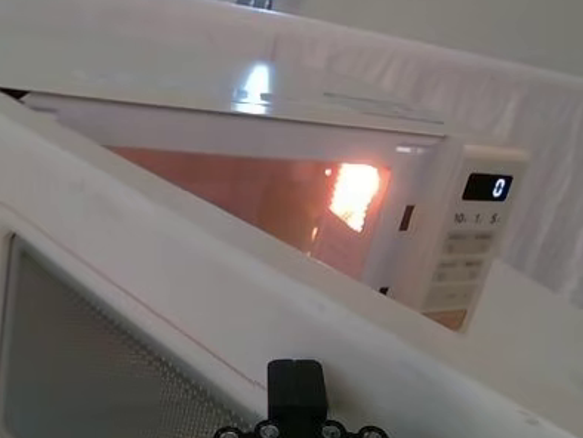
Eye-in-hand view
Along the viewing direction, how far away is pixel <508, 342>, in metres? Maybe 0.709 metres.
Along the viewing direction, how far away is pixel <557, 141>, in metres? Maybe 1.145 metres.
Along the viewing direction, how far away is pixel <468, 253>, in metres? Maybe 0.511 metres.
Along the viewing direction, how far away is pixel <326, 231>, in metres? Maybe 0.515 metres.
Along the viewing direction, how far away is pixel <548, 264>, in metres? Maybe 1.291 metres.
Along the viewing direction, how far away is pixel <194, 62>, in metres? Maybe 0.506 metres.
